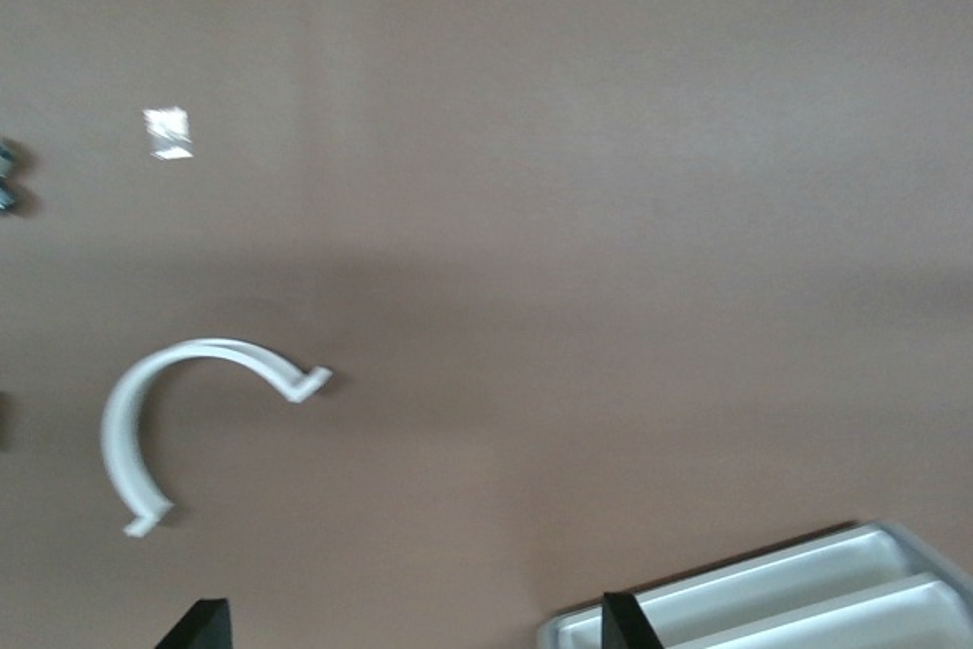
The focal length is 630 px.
How far must the arm move sideways so the gripper is aligned with the white curved strip at (123, 426)? Measure in cm. Tell me briefly.
Roughly 24.0 cm left.
Guess how far the white curved strip at (123, 426) is from the lens. Measure in cm. Answer in a sentence.
Its depth is about 46.3 cm.
